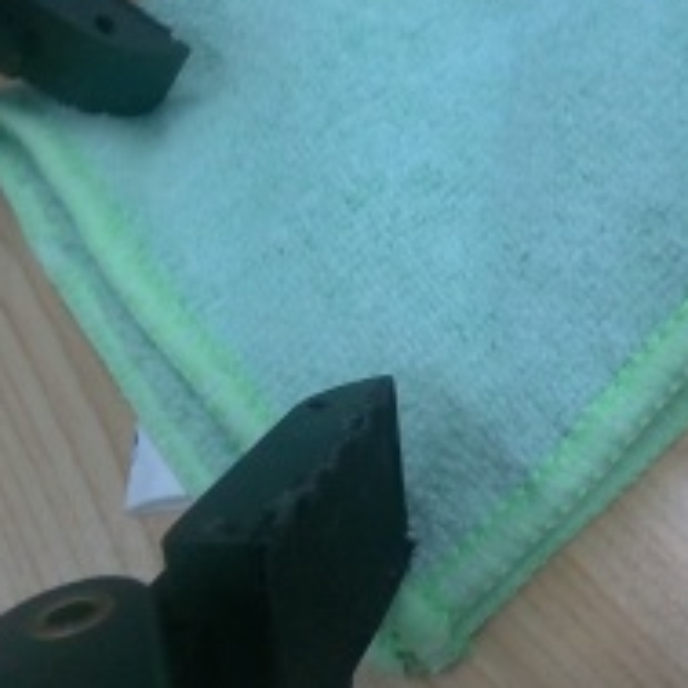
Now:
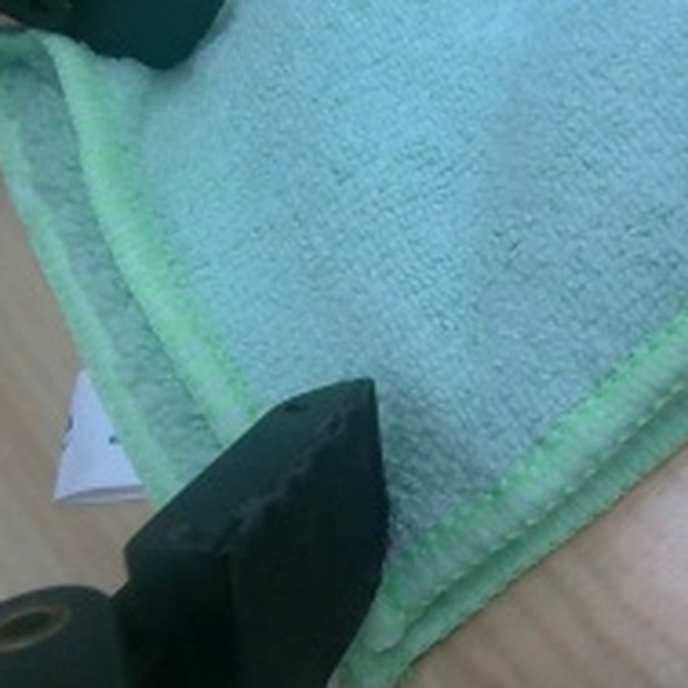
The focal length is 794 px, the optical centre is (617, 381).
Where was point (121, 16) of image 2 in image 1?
moved
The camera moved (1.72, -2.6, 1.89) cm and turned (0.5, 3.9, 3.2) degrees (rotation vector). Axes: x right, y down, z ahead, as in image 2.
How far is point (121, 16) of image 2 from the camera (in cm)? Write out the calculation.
Match in image 1: it moved, so can't triangulate
Depth ~ 12.3 cm
